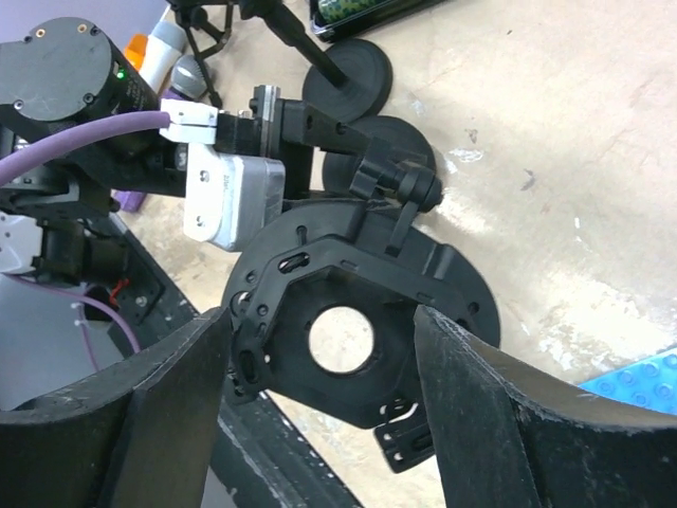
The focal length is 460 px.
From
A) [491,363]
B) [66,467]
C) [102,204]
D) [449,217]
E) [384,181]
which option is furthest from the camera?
[449,217]

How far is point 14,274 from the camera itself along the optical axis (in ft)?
1.663

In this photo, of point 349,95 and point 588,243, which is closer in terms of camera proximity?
point 588,243

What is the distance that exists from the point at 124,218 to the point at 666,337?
67.1cm

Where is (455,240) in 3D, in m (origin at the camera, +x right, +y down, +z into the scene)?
(0.110, -0.013, 0.440)

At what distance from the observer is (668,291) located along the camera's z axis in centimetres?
35.5

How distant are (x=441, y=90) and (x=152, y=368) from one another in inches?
17.66

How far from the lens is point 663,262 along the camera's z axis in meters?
0.360

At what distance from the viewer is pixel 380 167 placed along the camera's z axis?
0.185 m

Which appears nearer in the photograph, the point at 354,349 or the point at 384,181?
the point at 384,181

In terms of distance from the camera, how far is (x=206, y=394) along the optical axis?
0.122m

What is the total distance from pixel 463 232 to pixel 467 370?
35.0cm

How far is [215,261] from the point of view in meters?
0.579

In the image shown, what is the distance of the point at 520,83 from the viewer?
43.7 centimetres

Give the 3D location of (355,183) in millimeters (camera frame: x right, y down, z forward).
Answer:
(7, -28, 187)

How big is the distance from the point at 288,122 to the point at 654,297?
31.1 cm

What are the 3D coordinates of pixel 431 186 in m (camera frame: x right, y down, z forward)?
(0.036, -0.026, 0.182)

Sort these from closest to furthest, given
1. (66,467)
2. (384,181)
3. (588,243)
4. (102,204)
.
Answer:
(66,467)
(384,181)
(102,204)
(588,243)

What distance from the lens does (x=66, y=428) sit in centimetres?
6.1

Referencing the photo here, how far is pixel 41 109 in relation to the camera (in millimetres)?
208

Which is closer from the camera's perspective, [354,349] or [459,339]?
[459,339]

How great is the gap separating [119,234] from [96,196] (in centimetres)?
41.4

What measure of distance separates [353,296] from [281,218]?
0.049m
